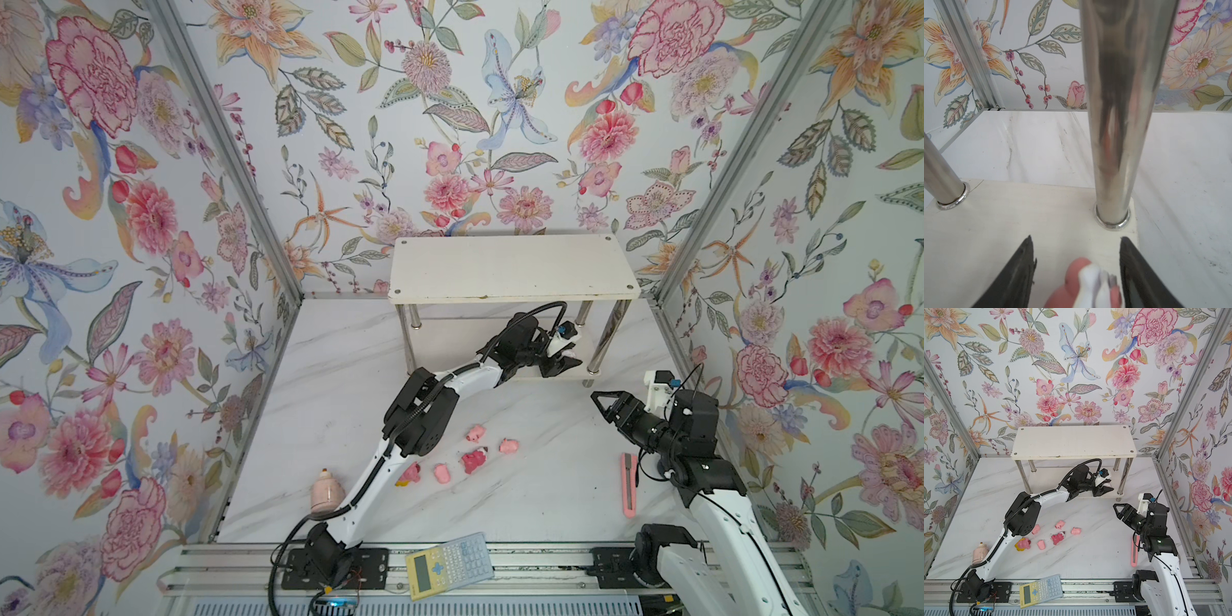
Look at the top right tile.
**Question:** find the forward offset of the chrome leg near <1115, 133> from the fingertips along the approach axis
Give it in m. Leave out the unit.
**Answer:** 0.018

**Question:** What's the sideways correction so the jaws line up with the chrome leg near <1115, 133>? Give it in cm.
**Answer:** right: 2.0

